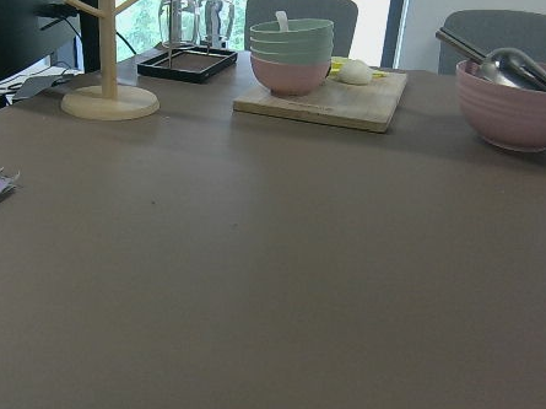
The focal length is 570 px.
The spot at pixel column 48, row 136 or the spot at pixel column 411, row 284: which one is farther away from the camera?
spot at pixel column 48, row 136
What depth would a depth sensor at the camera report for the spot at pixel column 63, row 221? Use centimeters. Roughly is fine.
53
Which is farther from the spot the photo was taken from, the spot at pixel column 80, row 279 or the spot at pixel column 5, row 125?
spot at pixel column 5, row 125
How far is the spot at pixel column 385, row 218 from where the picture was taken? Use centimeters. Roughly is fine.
59
